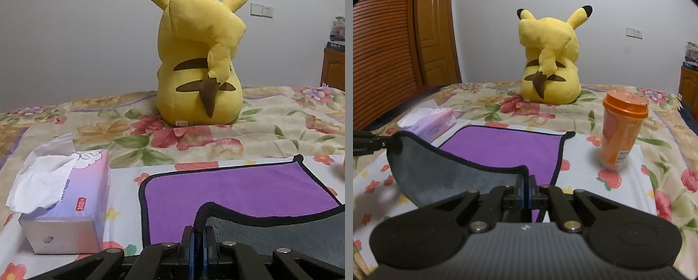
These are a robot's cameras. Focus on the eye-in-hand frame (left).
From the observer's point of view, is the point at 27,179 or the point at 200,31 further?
the point at 200,31

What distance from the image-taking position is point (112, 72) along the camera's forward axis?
1548 mm

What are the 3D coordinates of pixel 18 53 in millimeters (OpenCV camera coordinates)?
(-1048, -617, 1375)

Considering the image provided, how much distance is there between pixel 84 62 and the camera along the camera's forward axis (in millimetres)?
1494

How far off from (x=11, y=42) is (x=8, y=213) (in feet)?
5.008

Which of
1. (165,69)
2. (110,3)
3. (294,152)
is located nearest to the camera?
(294,152)

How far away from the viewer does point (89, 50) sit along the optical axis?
57.77 inches

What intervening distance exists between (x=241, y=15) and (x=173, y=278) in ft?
5.716

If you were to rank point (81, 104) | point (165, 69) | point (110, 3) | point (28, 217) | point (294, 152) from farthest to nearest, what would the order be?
point (110, 3), point (81, 104), point (165, 69), point (294, 152), point (28, 217)

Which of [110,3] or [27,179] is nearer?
[27,179]

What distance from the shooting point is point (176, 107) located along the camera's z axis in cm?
61.8

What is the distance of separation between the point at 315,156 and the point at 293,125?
21.9cm

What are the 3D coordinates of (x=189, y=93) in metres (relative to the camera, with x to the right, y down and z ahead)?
(0.039, -0.115, 0.600)

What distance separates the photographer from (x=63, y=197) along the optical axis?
253 mm

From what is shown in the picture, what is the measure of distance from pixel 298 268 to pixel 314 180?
0.366m

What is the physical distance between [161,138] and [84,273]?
498 mm

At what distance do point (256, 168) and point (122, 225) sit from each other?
246 mm

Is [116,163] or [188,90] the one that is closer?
[116,163]

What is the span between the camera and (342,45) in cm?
144.0

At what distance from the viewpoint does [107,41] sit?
57.46 inches

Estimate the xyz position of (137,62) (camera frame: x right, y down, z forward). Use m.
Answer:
(-0.232, -0.500, 1.543)

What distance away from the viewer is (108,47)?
4.852 ft

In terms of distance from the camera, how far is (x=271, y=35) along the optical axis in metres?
1.573
